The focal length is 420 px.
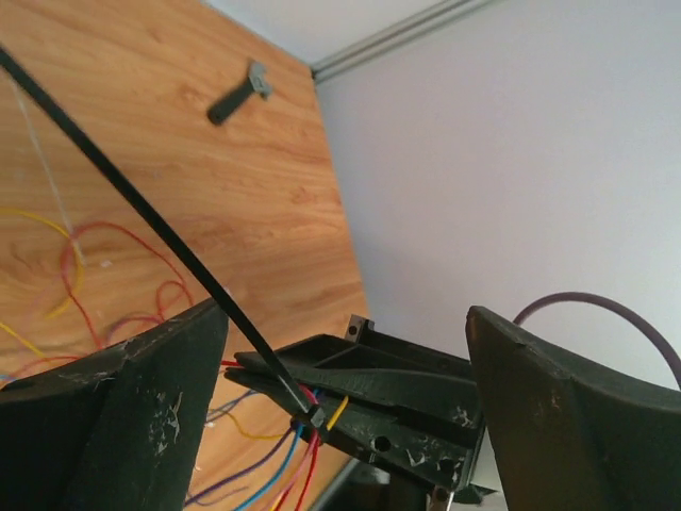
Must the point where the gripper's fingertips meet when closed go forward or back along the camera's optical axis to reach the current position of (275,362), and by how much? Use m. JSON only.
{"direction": "forward", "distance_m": 0.034}

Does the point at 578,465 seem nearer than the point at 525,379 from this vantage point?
Yes

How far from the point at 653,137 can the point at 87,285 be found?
812 millimetres

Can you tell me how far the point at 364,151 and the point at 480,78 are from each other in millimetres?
262

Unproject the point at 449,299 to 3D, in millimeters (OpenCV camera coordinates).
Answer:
(202, 80, 821)

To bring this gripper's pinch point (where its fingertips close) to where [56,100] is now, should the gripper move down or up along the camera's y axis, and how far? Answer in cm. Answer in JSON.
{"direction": "up", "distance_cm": 16.0}

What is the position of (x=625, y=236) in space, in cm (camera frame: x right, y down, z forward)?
(46.5, -3.7, 68.8)

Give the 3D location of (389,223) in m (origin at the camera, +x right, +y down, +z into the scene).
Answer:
(0.089, -0.075, 0.861)

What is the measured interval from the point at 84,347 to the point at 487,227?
0.666m

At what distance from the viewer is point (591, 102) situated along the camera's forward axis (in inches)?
27.39

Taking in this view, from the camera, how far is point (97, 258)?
368mm

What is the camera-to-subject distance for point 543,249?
29.25 inches

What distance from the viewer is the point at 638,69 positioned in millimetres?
664

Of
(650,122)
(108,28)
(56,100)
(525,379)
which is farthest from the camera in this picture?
(650,122)

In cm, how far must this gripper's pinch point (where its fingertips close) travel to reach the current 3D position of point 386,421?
8.3

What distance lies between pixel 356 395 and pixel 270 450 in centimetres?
36.2

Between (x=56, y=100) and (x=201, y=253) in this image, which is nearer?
(x=56, y=100)

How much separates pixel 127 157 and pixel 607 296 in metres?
0.747

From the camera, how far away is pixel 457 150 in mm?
796

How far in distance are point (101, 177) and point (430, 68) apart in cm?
64.5

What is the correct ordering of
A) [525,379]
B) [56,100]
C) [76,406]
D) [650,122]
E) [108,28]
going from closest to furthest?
[76,406]
[525,379]
[56,100]
[108,28]
[650,122]

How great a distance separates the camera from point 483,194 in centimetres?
78.0

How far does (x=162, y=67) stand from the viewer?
0.488 meters

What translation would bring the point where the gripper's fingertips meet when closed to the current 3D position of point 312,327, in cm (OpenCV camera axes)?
(-5.4, 8.8, 50.2)

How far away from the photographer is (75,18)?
40.0 cm

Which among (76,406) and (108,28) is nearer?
(76,406)

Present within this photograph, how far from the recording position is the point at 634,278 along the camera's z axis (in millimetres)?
687
